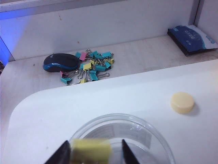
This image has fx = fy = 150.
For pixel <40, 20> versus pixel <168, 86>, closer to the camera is pixel <168, 86>.
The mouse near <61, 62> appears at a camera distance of 0.410 m.
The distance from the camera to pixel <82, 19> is 0.440 m.
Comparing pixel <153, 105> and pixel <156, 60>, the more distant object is pixel <156, 60>.
